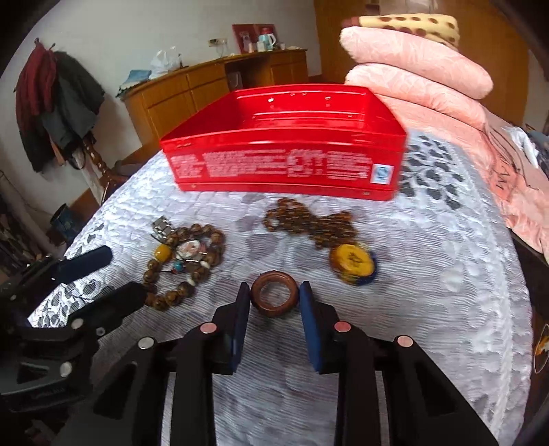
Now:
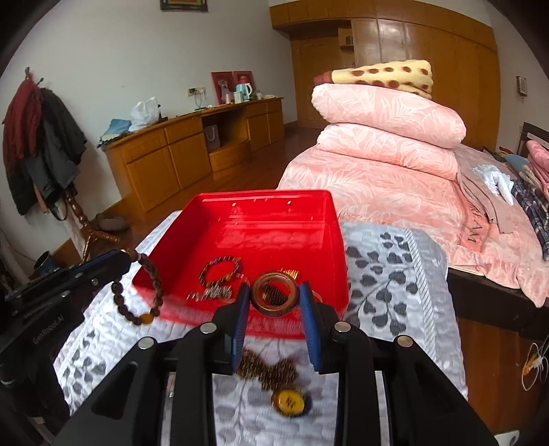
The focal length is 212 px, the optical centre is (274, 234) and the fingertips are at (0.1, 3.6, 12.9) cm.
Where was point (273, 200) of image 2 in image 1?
[311, 94]
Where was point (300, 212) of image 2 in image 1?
[339, 109]
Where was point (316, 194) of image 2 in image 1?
[357, 91]
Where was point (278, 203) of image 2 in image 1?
[316, 98]
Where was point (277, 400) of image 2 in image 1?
[338, 257]
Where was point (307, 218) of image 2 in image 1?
[346, 115]
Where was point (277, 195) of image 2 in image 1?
[315, 89]
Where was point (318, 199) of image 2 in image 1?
[358, 96]
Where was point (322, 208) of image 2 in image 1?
[361, 105]
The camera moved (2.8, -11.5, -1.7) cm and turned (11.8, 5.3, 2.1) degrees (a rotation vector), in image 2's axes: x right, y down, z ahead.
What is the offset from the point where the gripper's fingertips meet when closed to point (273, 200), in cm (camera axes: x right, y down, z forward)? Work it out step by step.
Same point in image 1: (311, 94)
Lens distortion: too large to triangulate
Depth ≈ 36.7 cm
Right of the camera = (x - centre x) · depth / focal length = (273 - 274) · 36.7 / 212 = -0.2 cm
Down from the camera = (y - centre y) · depth / focal length = (200 - 234) · 36.7 / 212 = -5.9 cm
From the fingertips = (right, down, depth) - fingertips = (-0.2, -5.9, 36.7) - (0.1, 3.6, 12.9) = (-0.3, -9.5, 23.8) cm
Between the fingers? no
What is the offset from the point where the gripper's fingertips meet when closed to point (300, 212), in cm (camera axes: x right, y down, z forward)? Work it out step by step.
Same point in image 1: (339, 109)
Lens distortion: too large to triangulate
Depth ≈ 37.3 cm
Right of the camera = (x - centre x) · depth / focal length = (300 - 274) · 37.3 / 212 = 4.6 cm
Down from the camera = (y - centre y) · depth / focal length = (212 - 234) · 37.3 / 212 = -3.9 cm
From the fingertips = (right, down, depth) - fingertips = (4.6, -3.9, 37.3) - (0.1, 3.6, 12.9) = (4.5, -7.5, 24.4) cm
Between the fingers? no
